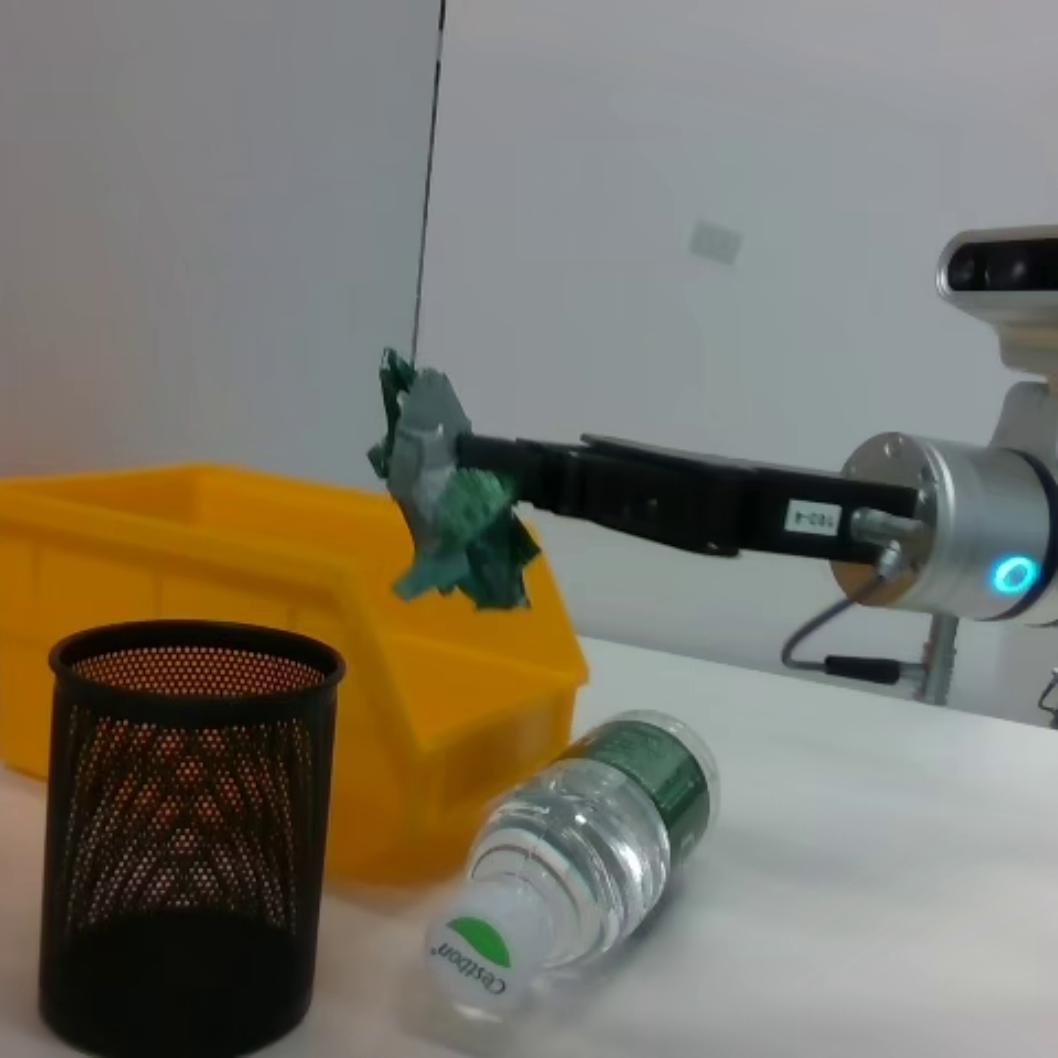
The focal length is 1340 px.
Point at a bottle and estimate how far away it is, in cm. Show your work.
Location: (571, 882)
Edges: (514, 789), (627, 941)
Apparent size = sqrt((627 - 514)^2 + (941 - 789)^2) = 189 px
Physical size: about 6.0 cm
Distance from the camera = focal length * physical size / apparent size = 1340 * 6.0 / 189 = 42.5 cm
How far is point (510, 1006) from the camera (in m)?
0.378
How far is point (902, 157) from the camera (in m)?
0.792
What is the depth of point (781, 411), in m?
0.837
